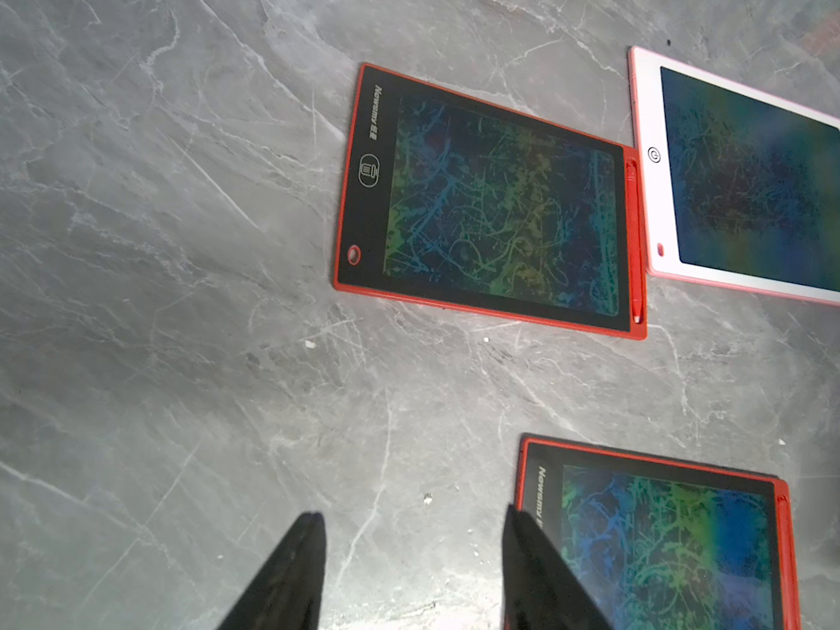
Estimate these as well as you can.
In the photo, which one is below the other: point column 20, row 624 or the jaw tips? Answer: Point column 20, row 624.
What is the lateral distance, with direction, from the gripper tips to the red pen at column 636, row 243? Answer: 15.9 centimetres right.
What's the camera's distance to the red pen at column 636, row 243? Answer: Roughly 30.0 centimetres.
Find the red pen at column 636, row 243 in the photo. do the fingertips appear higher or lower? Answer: Lower.
